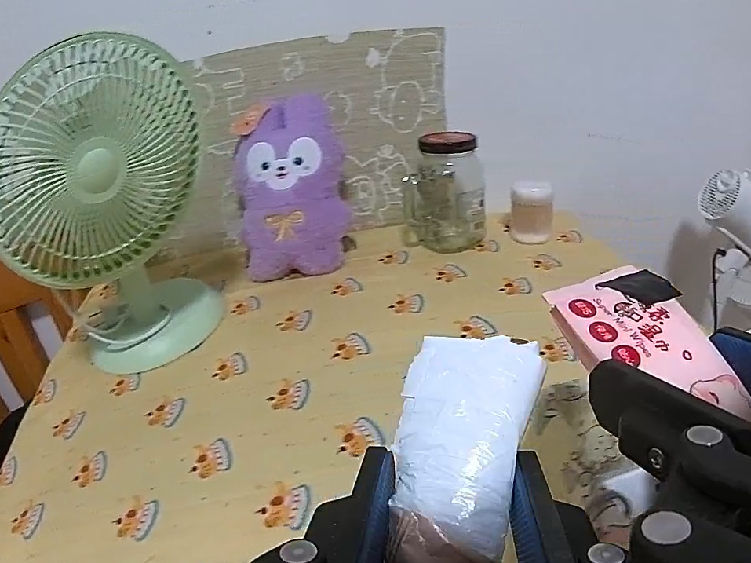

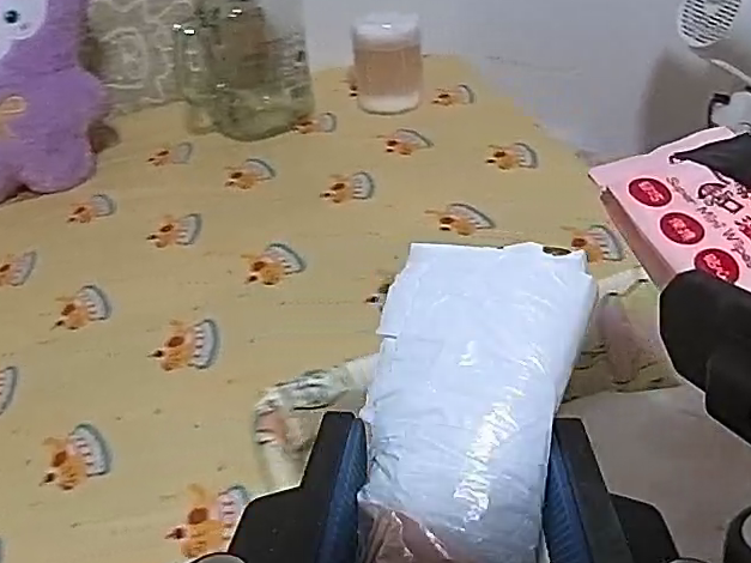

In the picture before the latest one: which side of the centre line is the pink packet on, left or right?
Right

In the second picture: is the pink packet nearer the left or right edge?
Right

